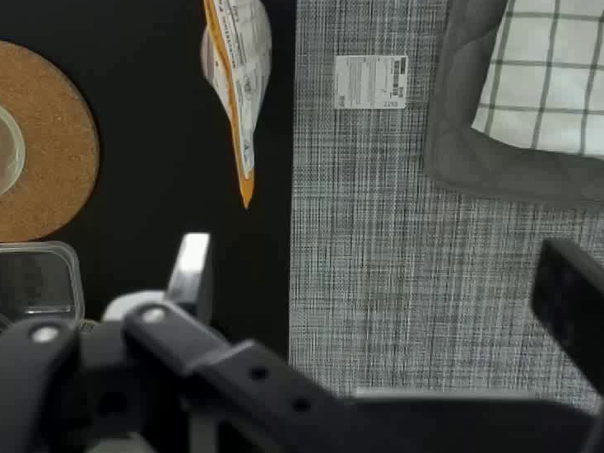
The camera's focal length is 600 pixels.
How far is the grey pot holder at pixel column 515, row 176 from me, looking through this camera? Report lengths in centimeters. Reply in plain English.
From the lens, the grey pot holder at pixel column 515, row 176 is about 52.2 centimeters away.
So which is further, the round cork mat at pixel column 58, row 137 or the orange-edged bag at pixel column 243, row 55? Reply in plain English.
Out of the round cork mat at pixel column 58, row 137 and the orange-edged bag at pixel column 243, row 55, the one further from the camera is the round cork mat.
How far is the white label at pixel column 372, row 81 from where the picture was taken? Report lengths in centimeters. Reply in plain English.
The white label at pixel column 372, row 81 appears at a camera distance of 51.0 centimeters.
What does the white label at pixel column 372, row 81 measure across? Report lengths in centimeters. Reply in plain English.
The true width of the white label at pixel column 372, row 81 is 6.1 centimeters.
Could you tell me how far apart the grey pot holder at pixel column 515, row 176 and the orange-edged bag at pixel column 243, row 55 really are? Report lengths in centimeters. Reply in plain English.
The straight-line distance between the grey pot holder at pixel column 515, row 176 and the orange-edged bag at pixel column 243, row 55 is 28.3 centimeters.
